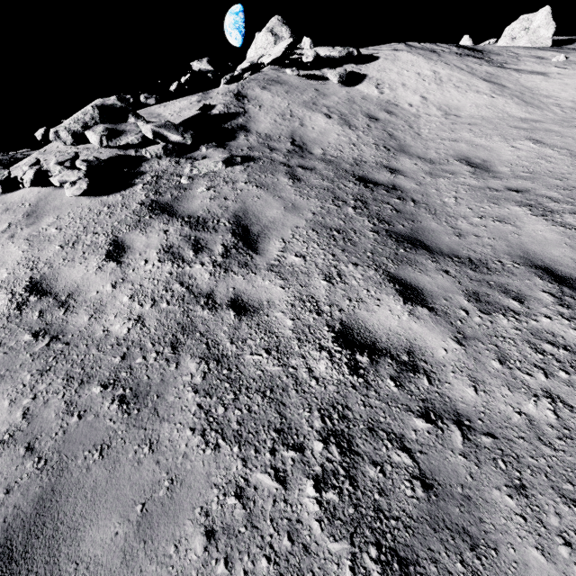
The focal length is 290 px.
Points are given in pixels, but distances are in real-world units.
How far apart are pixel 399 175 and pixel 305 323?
4.84 m

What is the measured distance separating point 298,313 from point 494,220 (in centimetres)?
389

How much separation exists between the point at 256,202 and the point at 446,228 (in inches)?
126

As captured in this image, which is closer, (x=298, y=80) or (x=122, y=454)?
(x=122, y=454)

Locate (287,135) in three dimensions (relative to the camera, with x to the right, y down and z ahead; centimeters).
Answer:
(-1, -407, 769)

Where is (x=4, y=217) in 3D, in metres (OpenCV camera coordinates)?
(-5.27, -1.31, 5.34)

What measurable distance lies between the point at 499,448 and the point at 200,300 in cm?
318

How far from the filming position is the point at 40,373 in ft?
9.32

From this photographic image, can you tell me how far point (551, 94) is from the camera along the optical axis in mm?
10016

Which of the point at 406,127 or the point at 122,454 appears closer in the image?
the point at 122,454

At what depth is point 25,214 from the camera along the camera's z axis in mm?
5285

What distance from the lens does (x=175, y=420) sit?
7.98 feet

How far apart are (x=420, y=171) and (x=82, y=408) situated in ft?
24.1

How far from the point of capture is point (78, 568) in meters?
1.72

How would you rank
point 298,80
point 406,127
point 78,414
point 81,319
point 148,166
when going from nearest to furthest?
point 78,414 < point 81,319 < point 148,166 < point 406,127 < point 298,80

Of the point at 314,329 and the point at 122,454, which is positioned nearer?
the point at 122,454

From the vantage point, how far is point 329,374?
9.02 feet

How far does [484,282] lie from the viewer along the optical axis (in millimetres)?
3674

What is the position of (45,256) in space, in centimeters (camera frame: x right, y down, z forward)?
(-366, -48, 434)

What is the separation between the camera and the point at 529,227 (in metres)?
4.55

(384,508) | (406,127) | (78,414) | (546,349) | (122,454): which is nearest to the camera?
(384,508)

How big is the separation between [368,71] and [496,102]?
207 inches

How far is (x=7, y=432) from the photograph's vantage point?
7.81ft
